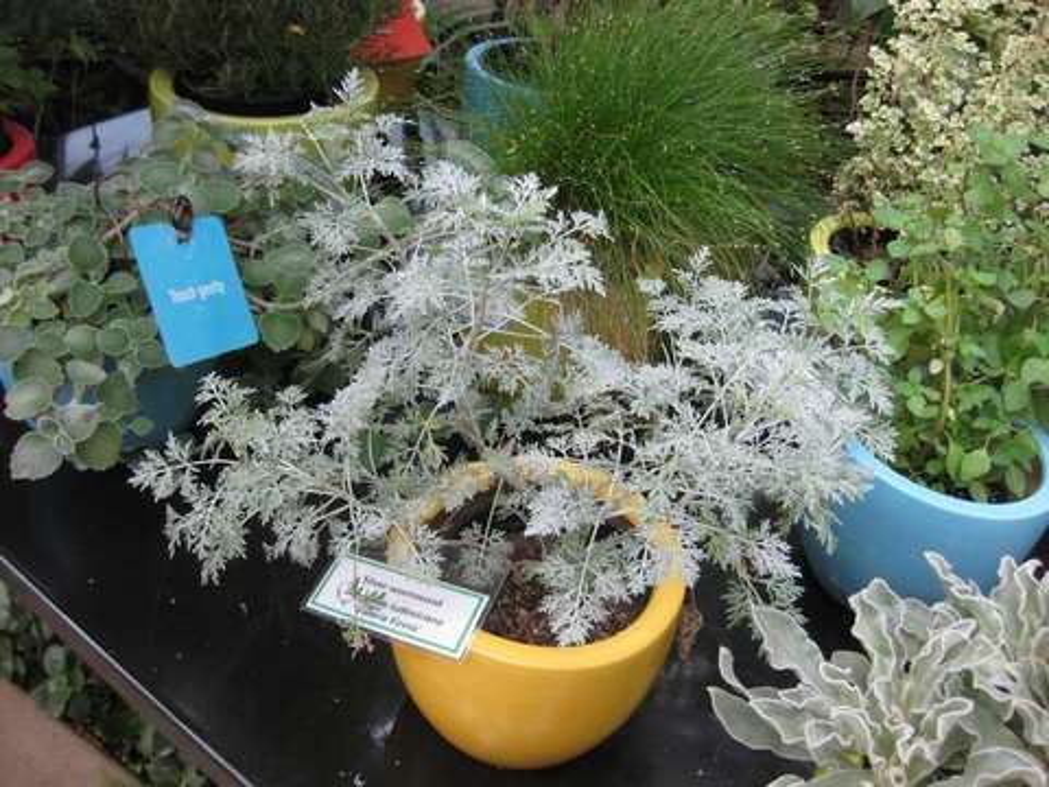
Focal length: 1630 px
Please tell me whether the blue plastic pot seen at (490, 84) or the yellow pot rim seen at (602, 648) is farther from the camera.
A) the blue plastic pot
B) the yellow pot rim
A
Please tell me whether pixel (210, 213) or the yellow ceramic pot seen at (545, 678) is farther from the camera.
A) the yellow ceramic pot seen at (545, 678)
B) pixel (210, 213)
B
Please tell me whether pixel (947, 230) or pixel (654, 468) is farther from the camera.
A) pixel (947, 230)
B) pixel (654, 468)
A
how far the yellow ceramic pot seen at (545, 678) from pixel (595, 374)
A) 0.03 m
B) 0.25 m
C) 0.06 m
D) 0.13 m
B
Estimate depth: the blue plant tag seen at (193, 289).
A) 2.36 m
B) 1.51 m
B
The white sagebrush plant seen at (514, 401) — depth?
A) 0.84 m
B) 1.46 m
C) 2.55 m
B
